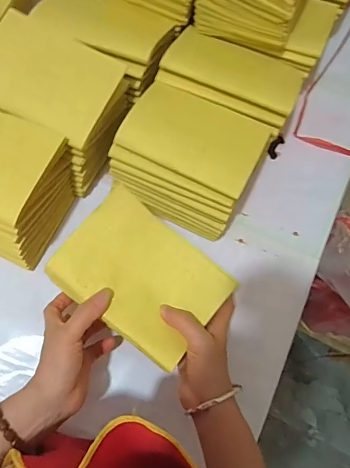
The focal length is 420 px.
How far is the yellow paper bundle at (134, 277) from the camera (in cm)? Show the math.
Endpoints: (83, 221), (207, 324)
True size ≈ 15.9 cm
Size in pixels = √((207 − 83)² + (324 − 221)²) = 161 px
Depth = focal length × true size ÷ size in pixels = 420 × 15.9 ÷ 161 = 41.5 cm
